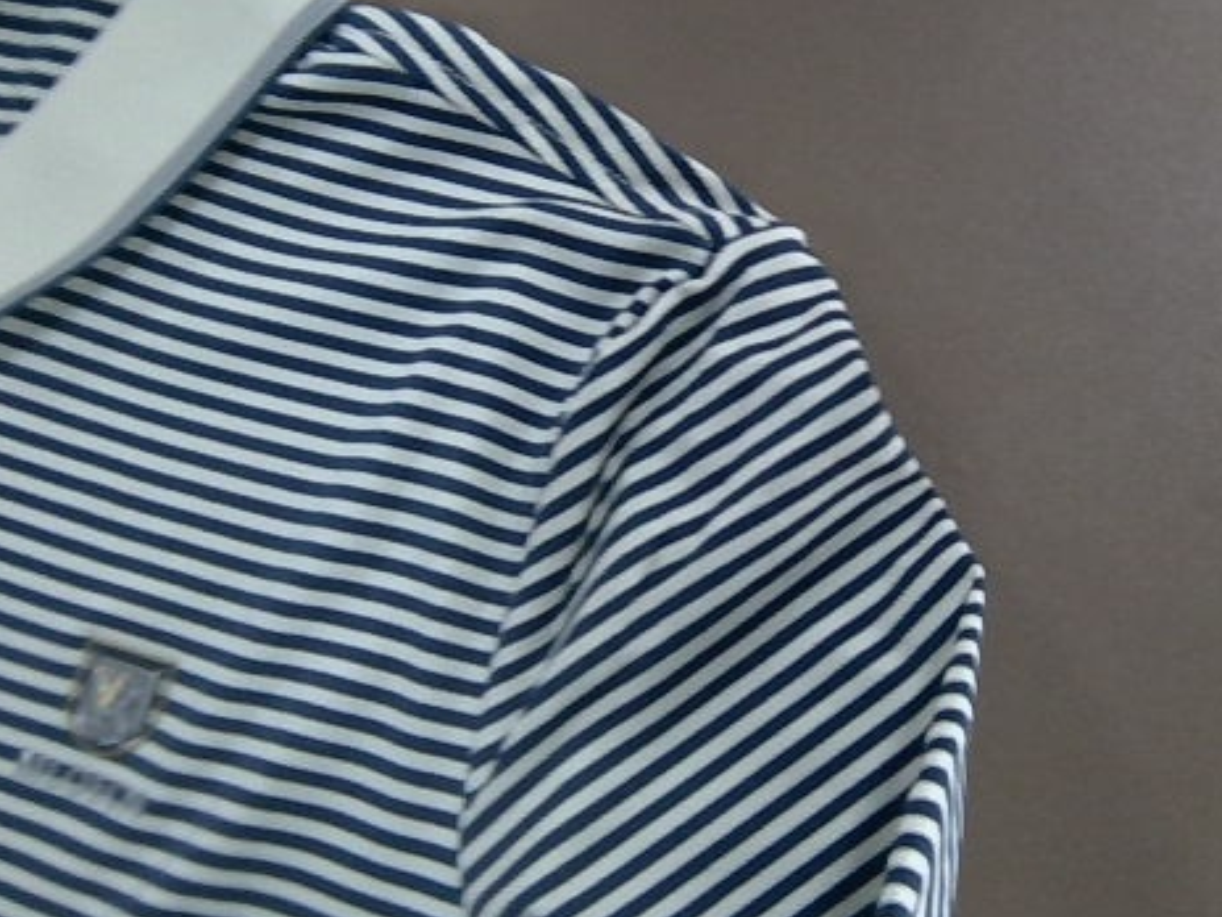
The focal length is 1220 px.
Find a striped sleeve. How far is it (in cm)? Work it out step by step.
Pixel: (709, 828)
Opposite edges: (500, 643), (972, 691)
Span in the image = √((972 - 500)² + (691 - 643)²) = 474 px
Real span ≈ 9.0 cm
Depth = focal length × real span / span in the image = 1220 × 9.0 / 474 = 23.2 cm
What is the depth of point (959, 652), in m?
0.216
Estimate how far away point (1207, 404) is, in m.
0.236
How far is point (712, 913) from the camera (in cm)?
20.9
